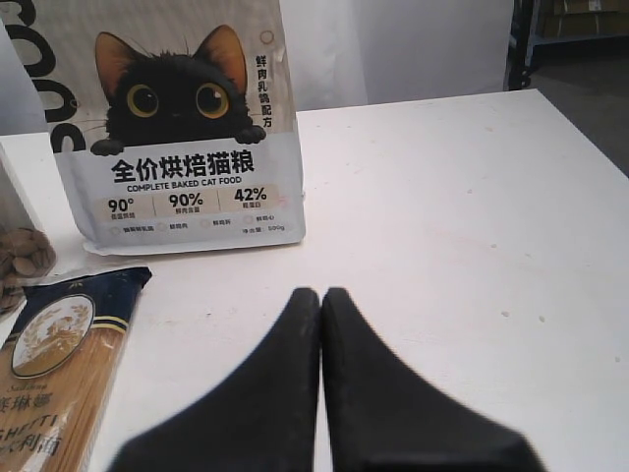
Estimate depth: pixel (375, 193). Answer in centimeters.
48.0 cm.
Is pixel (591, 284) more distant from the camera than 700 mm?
No.
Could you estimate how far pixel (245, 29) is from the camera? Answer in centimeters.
34.3 cm.
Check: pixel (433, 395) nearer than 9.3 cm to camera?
Yes.
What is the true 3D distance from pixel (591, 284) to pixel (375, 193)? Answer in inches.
7.9 in.
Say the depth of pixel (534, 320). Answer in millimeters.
335 mm.
